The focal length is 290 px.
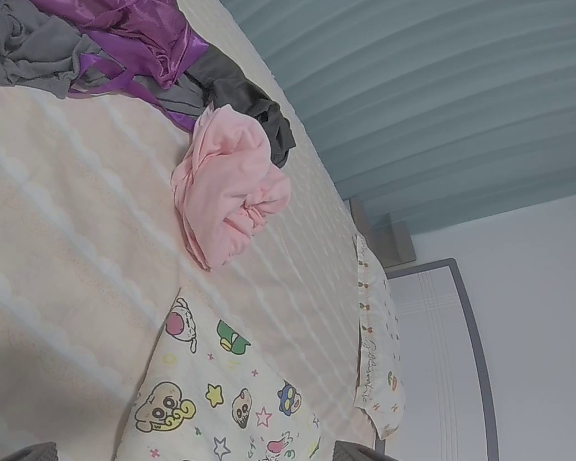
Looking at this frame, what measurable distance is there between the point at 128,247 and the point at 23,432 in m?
0.181

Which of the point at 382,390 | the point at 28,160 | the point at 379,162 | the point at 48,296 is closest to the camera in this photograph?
the point at 48,296

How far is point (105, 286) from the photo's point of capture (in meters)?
0.202

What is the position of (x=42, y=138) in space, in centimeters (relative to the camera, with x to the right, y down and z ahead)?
(-20.2, -9.5, 19.4)

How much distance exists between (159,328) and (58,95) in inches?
10.10

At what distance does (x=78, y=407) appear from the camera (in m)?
0.140

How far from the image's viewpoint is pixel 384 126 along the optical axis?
150.2cm

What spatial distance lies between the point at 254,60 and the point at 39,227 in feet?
3.301

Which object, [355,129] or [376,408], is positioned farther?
[355,129]

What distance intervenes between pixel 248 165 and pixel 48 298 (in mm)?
229

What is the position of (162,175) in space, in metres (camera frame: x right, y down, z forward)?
(-0.143, -0.070, 0.325)

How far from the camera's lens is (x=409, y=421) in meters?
0.982

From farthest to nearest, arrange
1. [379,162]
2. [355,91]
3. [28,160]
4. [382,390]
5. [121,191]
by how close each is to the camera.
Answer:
[379,162] → [355,91] → [382,390] → [121,191] → [28,160]

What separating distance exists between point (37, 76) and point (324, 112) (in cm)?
140.7

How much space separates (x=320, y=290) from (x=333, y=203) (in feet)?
1.832

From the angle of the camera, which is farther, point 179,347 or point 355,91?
point 355,91

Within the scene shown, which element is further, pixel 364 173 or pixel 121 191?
pixel 364 173

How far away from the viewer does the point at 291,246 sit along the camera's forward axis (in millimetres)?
618

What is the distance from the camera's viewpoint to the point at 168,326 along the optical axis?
0.237 meters

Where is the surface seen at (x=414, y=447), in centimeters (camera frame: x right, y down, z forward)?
(53.8, 75.1, 89.9)

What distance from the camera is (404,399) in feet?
3.127

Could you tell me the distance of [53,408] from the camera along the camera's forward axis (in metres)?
0.123

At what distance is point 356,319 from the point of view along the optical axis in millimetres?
964
